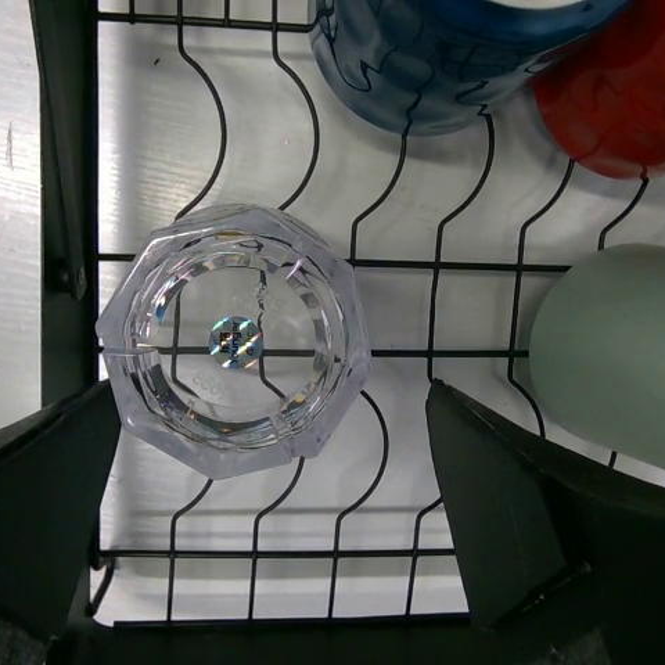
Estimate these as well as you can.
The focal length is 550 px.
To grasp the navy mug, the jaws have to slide right.
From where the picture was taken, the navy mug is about 15.8 cm away.
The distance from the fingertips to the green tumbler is 12.2 cm.
